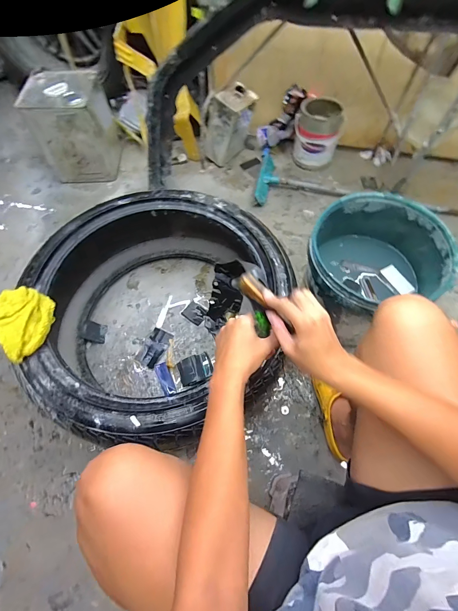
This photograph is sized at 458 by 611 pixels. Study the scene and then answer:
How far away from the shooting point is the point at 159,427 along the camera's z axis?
552 mm

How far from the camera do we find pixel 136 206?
822 millimetres

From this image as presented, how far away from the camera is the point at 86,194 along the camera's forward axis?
47.68 inches

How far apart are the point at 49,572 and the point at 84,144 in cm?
129.8

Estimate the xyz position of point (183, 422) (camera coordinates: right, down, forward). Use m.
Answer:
(-0.085, 0.219, 0.558)

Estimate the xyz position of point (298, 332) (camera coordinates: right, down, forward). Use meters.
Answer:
(0.090, 0.035, 0.384)

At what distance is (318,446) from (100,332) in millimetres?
694

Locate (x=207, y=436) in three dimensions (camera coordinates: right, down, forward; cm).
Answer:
(-2.6, 15.9, 36.1)

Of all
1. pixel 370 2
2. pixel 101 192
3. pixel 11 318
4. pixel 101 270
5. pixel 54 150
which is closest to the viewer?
pixel 11 318

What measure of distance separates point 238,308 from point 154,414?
267 mm

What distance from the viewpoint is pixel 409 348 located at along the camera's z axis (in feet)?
1.337

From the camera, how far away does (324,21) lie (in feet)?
2.571

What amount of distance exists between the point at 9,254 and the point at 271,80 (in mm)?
1193

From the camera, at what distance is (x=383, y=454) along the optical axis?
425 mm

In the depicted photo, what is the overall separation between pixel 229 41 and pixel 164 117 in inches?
11.58

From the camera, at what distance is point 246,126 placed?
4.223 feet

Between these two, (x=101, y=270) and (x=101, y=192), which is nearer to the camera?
(x=101, y=270)

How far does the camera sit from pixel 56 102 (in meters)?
1.014

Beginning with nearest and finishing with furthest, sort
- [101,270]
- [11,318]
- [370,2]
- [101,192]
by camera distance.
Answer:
1. [11,318]
2. [370,2]
3. [101,270]
4. [101,192]

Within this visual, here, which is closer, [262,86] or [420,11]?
[420,11]

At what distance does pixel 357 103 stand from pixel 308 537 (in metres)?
1.418

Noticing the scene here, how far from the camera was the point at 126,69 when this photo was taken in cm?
113.2

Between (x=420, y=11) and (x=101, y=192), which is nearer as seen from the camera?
(x=420, y=11)
